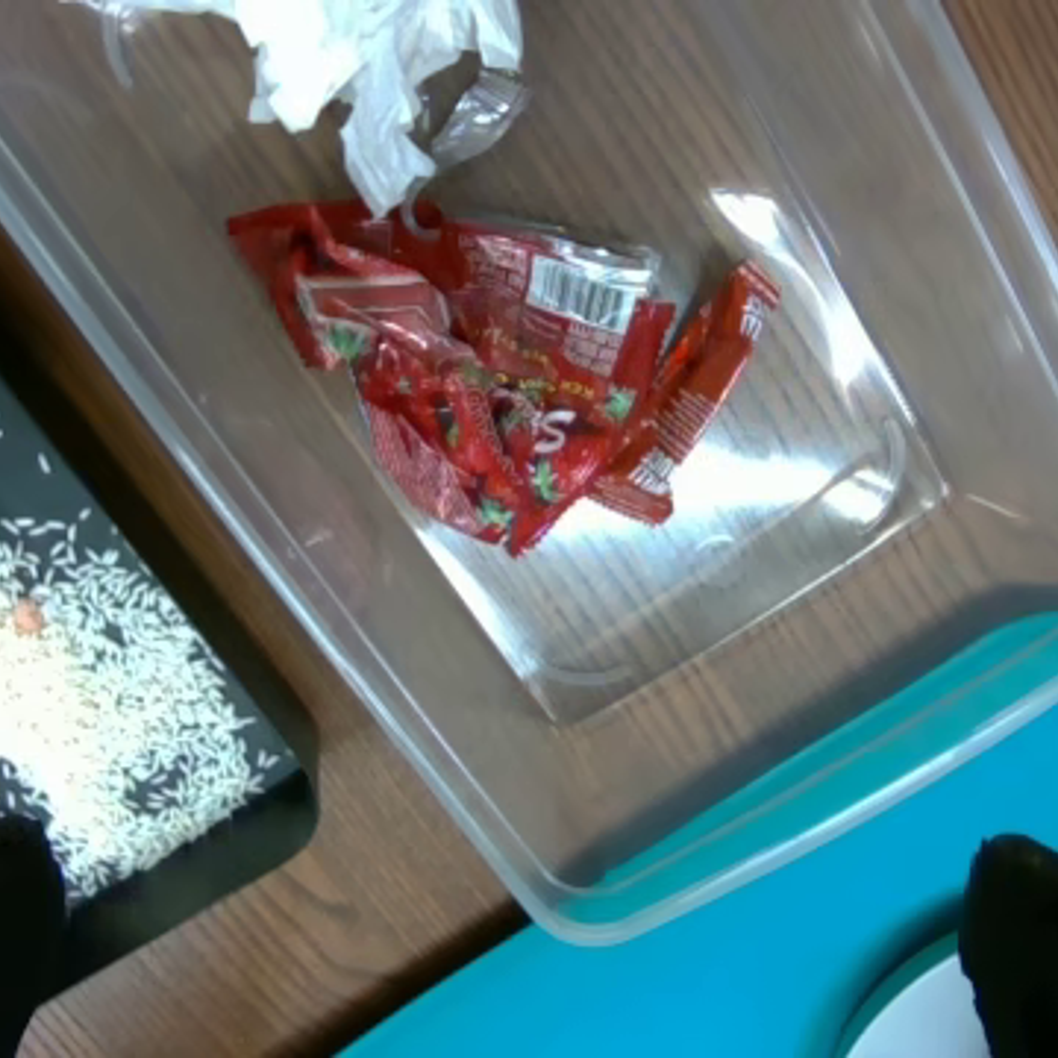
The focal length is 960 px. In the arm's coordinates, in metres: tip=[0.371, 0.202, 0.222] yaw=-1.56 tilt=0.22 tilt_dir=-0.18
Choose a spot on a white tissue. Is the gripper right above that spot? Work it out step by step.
White tissue: at (345, 48)
Where the gripper would land: (482, 484)
Offset right in the picture ≈ -0.035 m
Offset up in the picture ≈ 0.116 m
Picture right, in the arm's axes = (cos(yaw), sin(yaw)) = (cos(-1.56), sin(-1.56)) = (0.011, -1.000)
Picture up, in the arm's axes = (-sin(yaw), cos(yaw)) = (1.000, 0.011)
Move = offset right · picture right + offset up · picture up = -0.035 · (0.011, -1.000) + 0.116 · (1.000, 0.011) = (0.116, 0.036) m
Target = tip + move = (0.371, 0.202) + (0.116, 0.036) = (0.487, 0.238) m
Length of the move = √(0.116² + 0.036²) = 0.121 m
Lined up (within 0.02 m)? 0.121 ≥ 0.02, so no
